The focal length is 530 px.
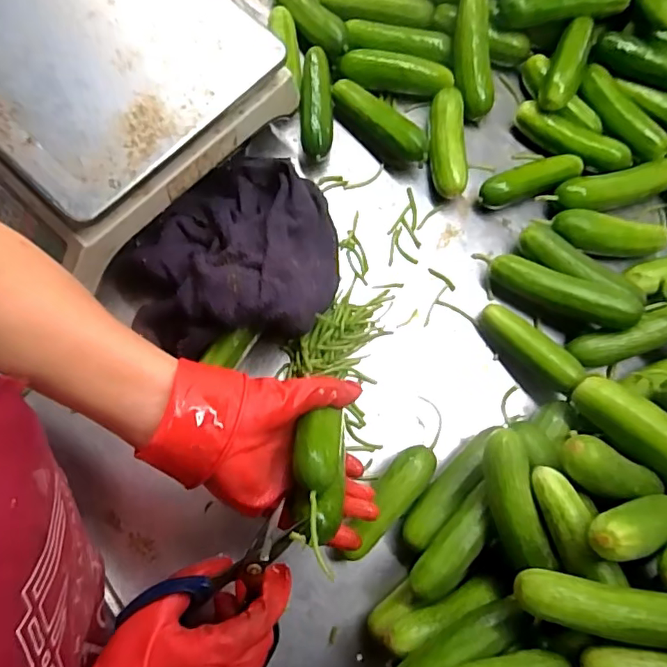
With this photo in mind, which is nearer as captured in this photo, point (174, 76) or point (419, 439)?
point (174, 76)

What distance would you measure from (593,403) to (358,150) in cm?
46.8

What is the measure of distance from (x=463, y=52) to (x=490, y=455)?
40.0cm

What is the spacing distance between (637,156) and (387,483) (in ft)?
1.407

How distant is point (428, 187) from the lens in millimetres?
564

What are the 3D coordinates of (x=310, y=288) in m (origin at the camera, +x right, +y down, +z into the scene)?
(-0.021, -0.036, 0.453)

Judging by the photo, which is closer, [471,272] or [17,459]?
[17,459]

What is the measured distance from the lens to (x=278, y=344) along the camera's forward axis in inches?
18.91

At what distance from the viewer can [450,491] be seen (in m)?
0.431

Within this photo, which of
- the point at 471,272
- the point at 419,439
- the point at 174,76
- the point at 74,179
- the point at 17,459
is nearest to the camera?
the point at 17,459

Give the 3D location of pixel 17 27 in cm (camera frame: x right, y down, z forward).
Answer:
(-25.4, -24.4, 42.0)

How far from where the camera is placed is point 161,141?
40.7 centimetres

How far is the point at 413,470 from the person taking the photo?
438mm

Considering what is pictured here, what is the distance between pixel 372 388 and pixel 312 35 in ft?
1.182

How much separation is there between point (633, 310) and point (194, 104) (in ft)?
1.322

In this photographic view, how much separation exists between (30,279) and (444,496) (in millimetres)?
343

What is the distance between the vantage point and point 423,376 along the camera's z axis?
1.637 ft

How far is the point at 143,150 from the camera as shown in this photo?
0.403 m

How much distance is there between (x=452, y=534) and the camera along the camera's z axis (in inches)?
15.74

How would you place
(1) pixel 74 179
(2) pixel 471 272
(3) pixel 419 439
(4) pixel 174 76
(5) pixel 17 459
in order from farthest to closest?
(2) pixel 471 272, (3) pixel 419 439, (4) pixel 174 76, (1) pixel 74 179, (5) pixel 17 459

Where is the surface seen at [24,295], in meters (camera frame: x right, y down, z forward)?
(-0.185, -0.022, 0.300)

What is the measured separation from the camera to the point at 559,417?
475mm

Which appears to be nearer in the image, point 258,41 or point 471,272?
point 258,41
